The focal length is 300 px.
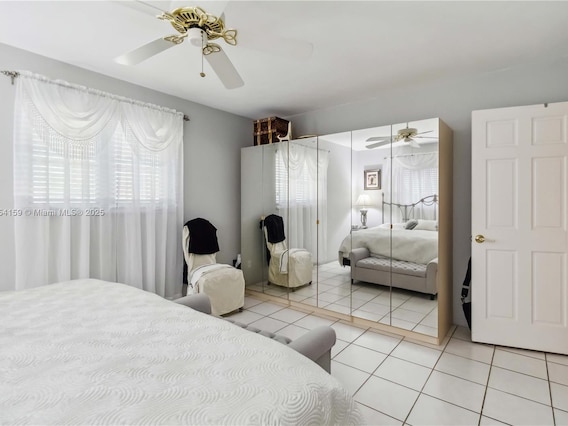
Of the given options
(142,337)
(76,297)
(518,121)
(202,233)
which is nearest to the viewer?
(142,337)

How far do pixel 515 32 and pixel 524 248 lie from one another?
5.68 feet

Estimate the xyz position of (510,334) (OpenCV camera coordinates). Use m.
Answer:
(2.01, 1.08, 2.59)

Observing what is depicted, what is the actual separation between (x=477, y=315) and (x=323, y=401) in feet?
7.71

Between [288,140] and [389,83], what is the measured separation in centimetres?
134

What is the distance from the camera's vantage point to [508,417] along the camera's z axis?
1.77m

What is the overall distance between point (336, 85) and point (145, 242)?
2701 millimetres

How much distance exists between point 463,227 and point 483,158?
0.75 m

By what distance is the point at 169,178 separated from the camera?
356cm

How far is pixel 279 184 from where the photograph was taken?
391cm

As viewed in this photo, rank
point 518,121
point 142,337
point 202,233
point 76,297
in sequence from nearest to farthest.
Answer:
point 142,337 < point 76,297 < point 518,121 < point 202,233

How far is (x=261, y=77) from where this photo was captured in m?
3.06

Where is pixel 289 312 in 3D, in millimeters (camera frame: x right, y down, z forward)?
(73, 1193, 3619)

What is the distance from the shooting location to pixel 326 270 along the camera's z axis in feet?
11.6

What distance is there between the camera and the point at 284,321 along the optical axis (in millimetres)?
3340

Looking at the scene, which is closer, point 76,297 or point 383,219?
point 76,297

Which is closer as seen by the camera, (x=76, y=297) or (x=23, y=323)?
(x=23, y=323)

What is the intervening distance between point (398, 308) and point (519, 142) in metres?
1.85

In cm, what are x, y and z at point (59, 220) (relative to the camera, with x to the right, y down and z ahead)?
(-200, 7, 279)

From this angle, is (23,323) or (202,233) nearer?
(23,323)

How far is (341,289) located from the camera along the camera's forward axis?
340 cm

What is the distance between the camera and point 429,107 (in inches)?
127

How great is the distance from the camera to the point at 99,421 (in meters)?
0.86
